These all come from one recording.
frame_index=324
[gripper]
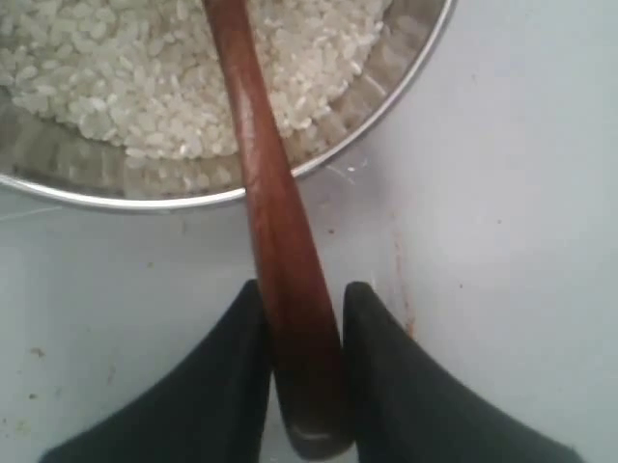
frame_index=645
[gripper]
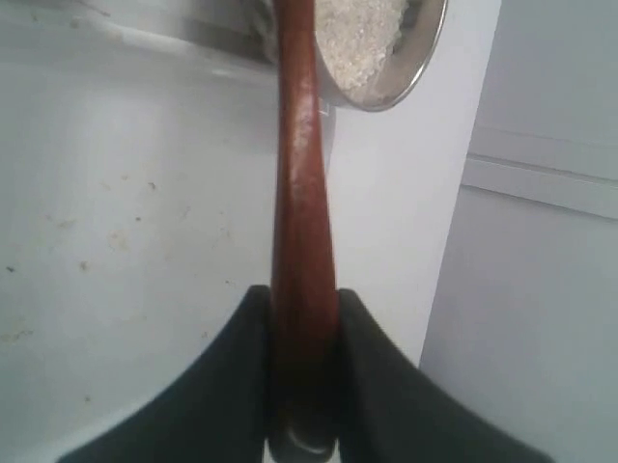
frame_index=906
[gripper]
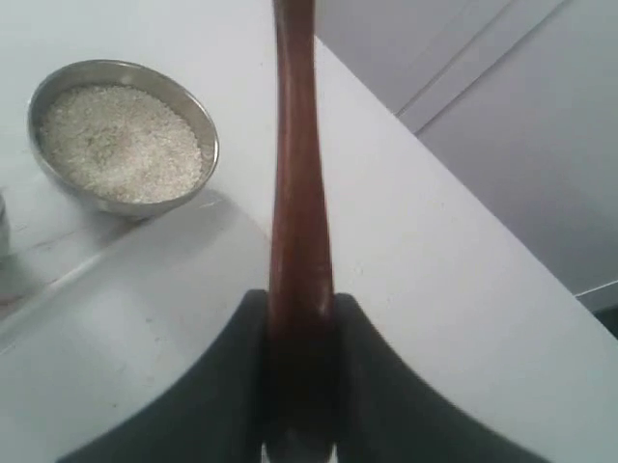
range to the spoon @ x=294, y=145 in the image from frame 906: 108 mm.
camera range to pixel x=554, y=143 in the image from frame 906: 1075 mm.
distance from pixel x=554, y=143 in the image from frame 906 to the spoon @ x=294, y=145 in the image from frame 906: 1124 mm.
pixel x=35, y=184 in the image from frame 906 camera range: 398 mm.
